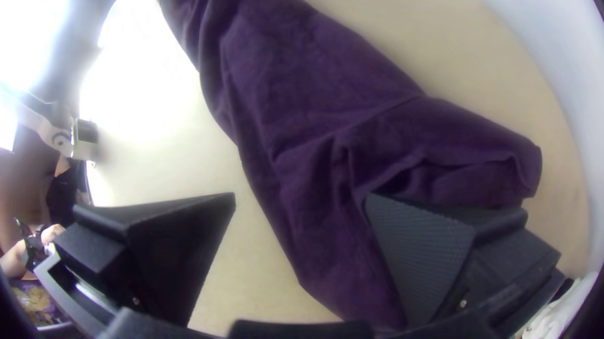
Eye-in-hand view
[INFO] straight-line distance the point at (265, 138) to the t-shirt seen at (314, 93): 1.9 in
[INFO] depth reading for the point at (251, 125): 6.5 in
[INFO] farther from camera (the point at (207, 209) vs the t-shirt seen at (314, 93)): the t-shirt seen at (314, 93)
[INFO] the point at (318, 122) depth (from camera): 5.9 in
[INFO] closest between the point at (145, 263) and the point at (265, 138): the point at (145, 263)
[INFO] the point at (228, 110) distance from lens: 7.0 in
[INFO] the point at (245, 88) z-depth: 6.8 in
